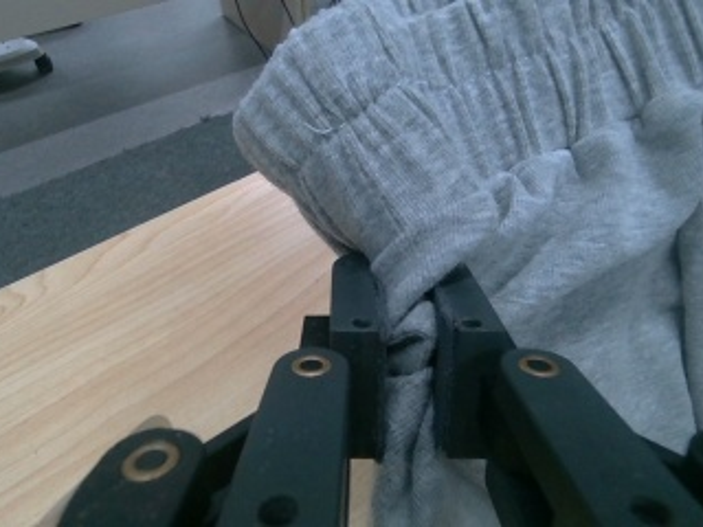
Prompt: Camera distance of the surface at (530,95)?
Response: I'd say 0.108m.

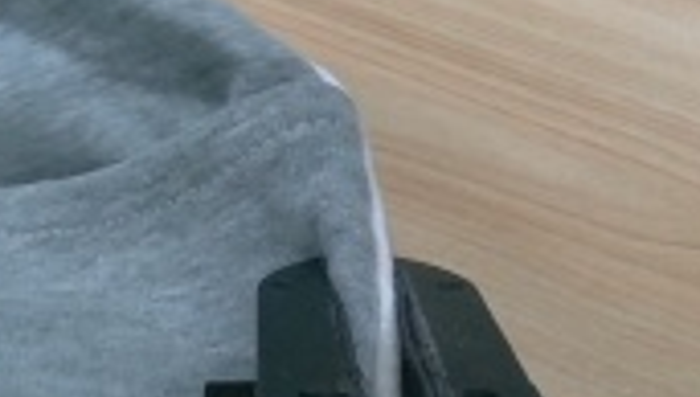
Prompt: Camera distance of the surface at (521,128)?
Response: I'd say 0.178m.

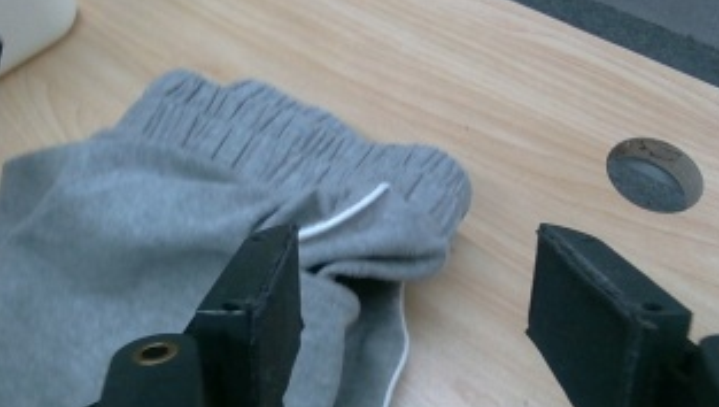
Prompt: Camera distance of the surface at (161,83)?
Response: I'd say 0.246m.

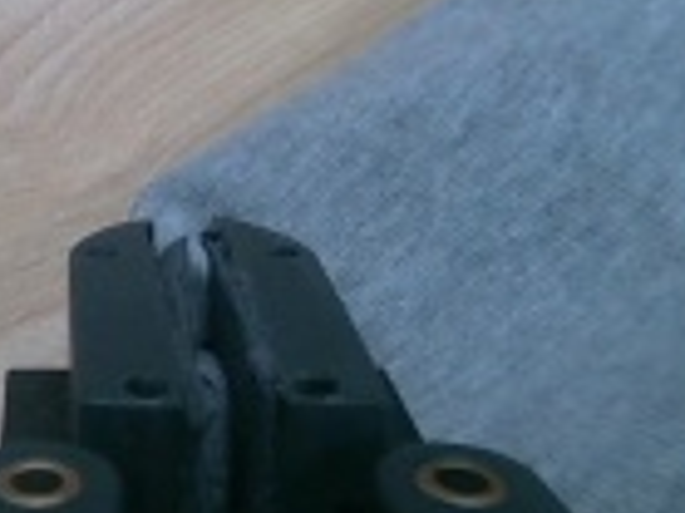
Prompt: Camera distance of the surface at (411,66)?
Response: I'd say 0.149m.

